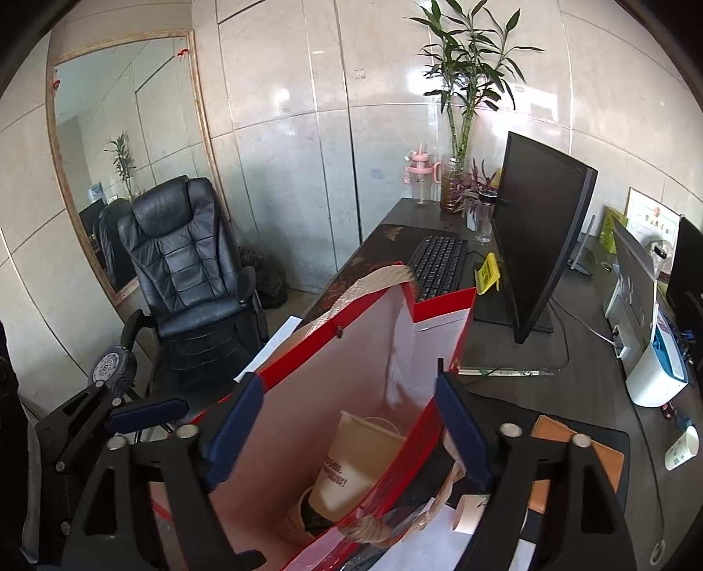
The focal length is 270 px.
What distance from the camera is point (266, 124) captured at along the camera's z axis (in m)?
1.218

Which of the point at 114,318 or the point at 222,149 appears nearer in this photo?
the point at 114,318

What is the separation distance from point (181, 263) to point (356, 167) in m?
0.942

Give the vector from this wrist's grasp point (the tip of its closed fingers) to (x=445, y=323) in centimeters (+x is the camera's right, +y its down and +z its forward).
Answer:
(7.2, -2.2, 6.1)

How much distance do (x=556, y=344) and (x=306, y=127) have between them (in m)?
1.381

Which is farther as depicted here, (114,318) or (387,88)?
(114,318)

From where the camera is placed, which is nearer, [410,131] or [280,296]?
[410,131]

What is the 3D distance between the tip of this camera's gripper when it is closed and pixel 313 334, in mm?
52

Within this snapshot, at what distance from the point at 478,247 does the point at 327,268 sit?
1.096 m

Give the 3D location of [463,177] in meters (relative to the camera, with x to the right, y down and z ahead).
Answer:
(0.414, -0.448, 0.816)

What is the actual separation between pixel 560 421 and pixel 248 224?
1953mm

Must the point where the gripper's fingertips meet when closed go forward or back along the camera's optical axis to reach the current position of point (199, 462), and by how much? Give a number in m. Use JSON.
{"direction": "back", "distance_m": 0.066}

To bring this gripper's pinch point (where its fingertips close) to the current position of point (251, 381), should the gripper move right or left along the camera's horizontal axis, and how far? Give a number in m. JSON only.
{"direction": "left", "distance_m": 0.039}

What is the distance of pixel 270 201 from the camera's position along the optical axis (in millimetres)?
1562

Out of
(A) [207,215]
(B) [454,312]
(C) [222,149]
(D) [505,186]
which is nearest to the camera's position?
(B) [454,312]

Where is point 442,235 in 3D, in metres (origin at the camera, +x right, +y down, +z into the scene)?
(0.329, -0.235, 0.862)

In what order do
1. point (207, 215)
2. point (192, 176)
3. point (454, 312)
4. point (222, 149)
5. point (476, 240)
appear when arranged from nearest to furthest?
point (454, 312) → point (476, 240) → point (207, 215) → point (222, 149) → point (192, 176)

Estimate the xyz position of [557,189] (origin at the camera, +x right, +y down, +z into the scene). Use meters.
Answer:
(0.304, -0.166, 0.274)

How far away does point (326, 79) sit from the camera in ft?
3.085

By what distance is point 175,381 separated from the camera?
0.895 metres

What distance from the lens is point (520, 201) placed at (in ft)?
1.481

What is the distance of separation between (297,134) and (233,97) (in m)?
0.524

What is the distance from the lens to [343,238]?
1.527m

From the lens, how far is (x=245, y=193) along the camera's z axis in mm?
1601

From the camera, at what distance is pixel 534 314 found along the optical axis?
0.337 meters

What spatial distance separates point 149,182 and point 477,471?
299.1 centimetres

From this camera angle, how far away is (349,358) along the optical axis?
0.717 ft
